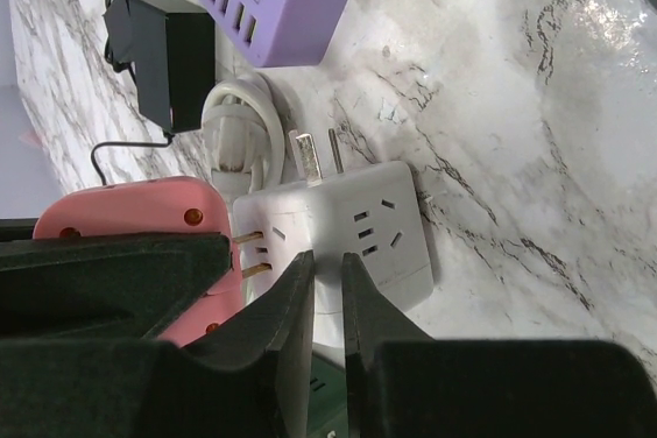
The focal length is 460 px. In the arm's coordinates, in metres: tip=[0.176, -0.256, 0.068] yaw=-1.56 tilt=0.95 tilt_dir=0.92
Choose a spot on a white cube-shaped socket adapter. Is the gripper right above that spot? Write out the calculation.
White cube-shaped socket adapter: at (361, 211)
Where the gripper would land: (386, 240)
Gap right in the image: about -0.005 m
Gap up in the image: about 0.012 m
Image right, in the arm's axes = (cos(yaw), sin(yaw)) = (cos(-1.56), sin(-1.56)) = (0.011, -1.000)
Image up, in the arm's axes = (-sin(yaw), cos(yaw)) = (1.000, 0.011)
Move = gap right * image right + gap up * image up = -0.005 * (0.011, -1.000) + 0.012 * (1.000, 0.011) = (0.012, 0.005) m
Goal = tip + move = (0.176, -0.256) + (0.012, 0.005) = (0.188, -0.251) m
Length of the move = sqrt(0.012^2 + 0.005^2) = 0.013 m
Lined up (within 0.02 m)? 0.013 < 0.02, so yes
